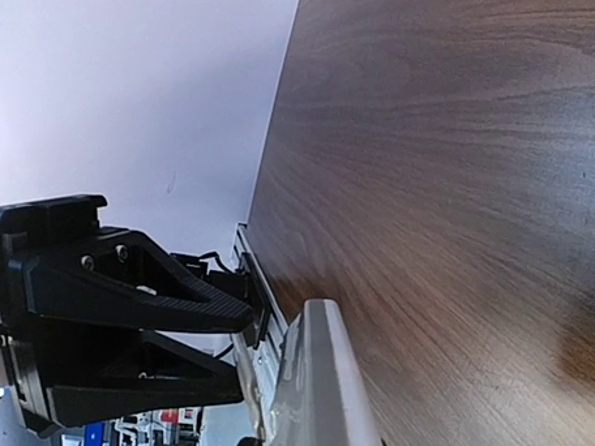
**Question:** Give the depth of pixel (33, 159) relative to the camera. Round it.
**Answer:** The z-distance from the camera to pixel (33, 159) is 0.69 metres.

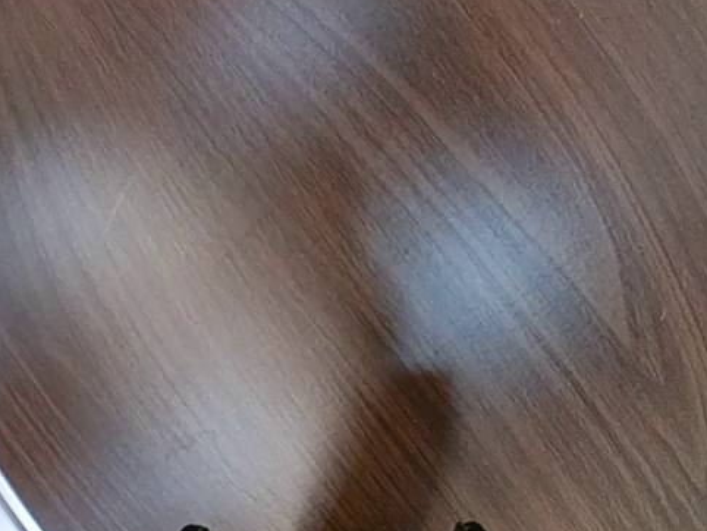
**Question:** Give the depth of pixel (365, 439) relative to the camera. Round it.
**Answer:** The z-distance from the camera to pixel (365, 439) is 0.17 metres.

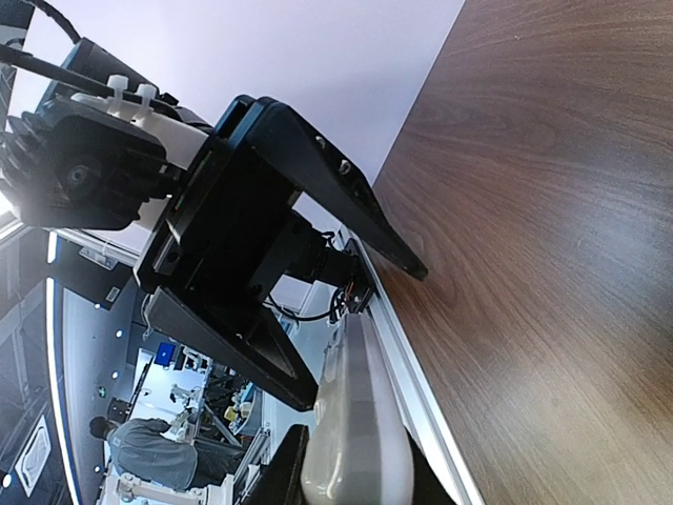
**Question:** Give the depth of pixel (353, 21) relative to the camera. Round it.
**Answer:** The z-distance from the camera to pixel (353, 21) is 0.63 metres.

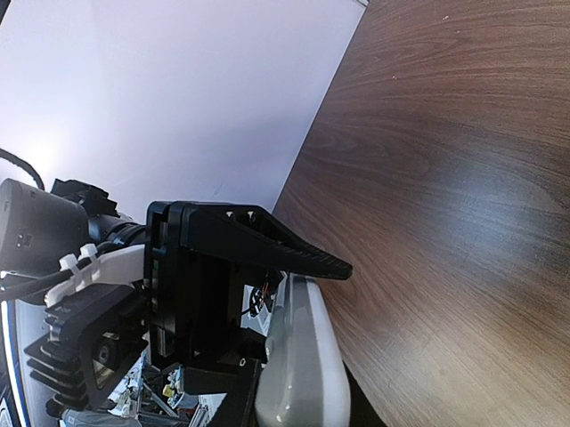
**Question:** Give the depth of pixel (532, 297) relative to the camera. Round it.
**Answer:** The z-distance from the camera to pixel (532, 297) is 0.18 metres.

